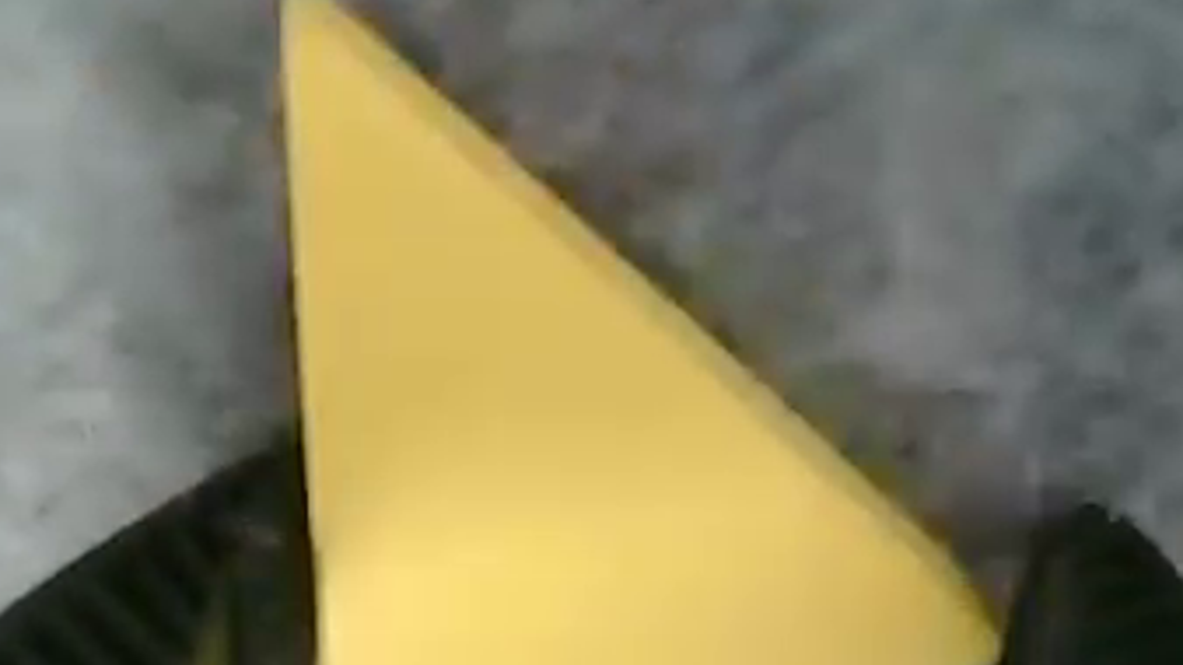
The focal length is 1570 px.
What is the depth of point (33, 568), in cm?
11.7
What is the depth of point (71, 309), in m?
0.11
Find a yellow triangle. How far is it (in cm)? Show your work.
Pixel: (621, 610)
Edges: (313, 534), (886, 501)
Size in the image = sqrt((886 - 313)^2 + (534 - 501)^2) = 574 px
Physical size ≈ 4.0 cm
Depth = focal length * physical size / size in the image = 1570 * 4.0 / 574 = 10.9 cm
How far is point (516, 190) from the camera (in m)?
0.10
